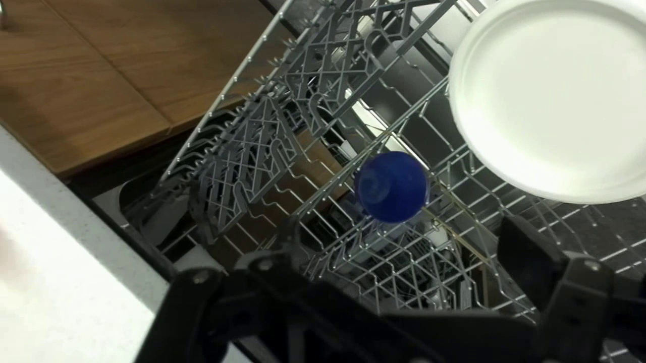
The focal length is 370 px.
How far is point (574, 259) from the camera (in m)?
0.12
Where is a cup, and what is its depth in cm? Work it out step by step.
Pixel: (391, 187)
Edge pixels: (355, 187), (428, 187)
Apparent size = 428 - 355 = 73 px
Actual size ≈ 7.9 cm
Distance = focal length * actual size / apparent size = 370 * 7.9 / 73 = 40.0 cm
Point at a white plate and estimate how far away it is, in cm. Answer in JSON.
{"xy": [549, 100], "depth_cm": 29.8}
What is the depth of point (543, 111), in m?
0.30
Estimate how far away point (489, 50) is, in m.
0.30
